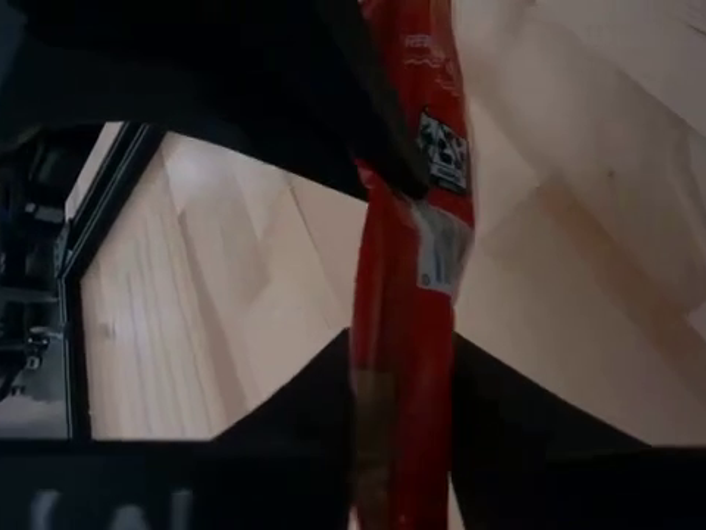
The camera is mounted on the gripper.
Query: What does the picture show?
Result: A dark gripper is at a crinkled red plastic package above a pale wooden surface.
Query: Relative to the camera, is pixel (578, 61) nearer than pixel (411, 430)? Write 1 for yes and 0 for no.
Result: 0
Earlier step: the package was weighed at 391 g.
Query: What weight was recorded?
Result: 391 g
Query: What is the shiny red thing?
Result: It looks like a plastic package or wrapper.
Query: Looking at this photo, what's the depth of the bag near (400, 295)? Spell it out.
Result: Eighty-three millimetres
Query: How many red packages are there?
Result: There is one red package.
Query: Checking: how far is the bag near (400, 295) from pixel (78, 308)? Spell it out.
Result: Six hundred fifty-three millimetres
